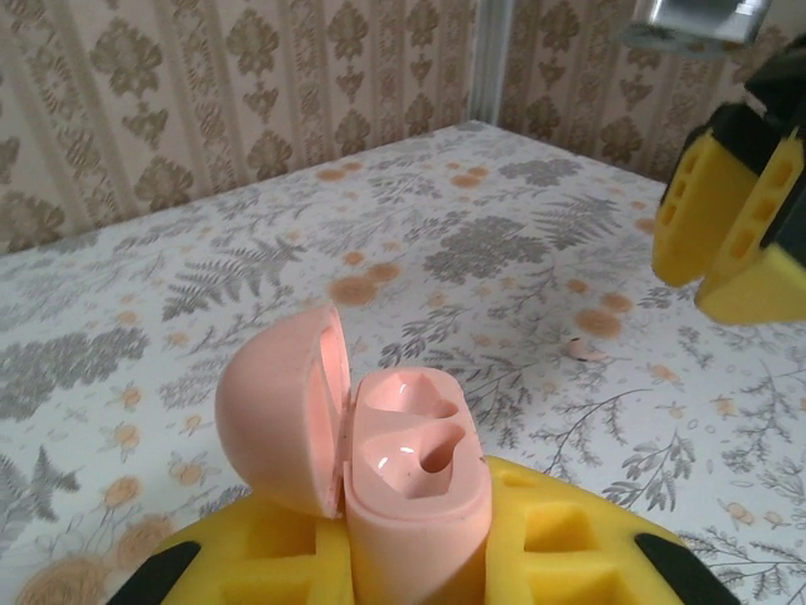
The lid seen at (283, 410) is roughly 2.0 cm across.
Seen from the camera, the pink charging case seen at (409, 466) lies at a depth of 7.5 cm.
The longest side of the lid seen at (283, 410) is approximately 2.8 cm.
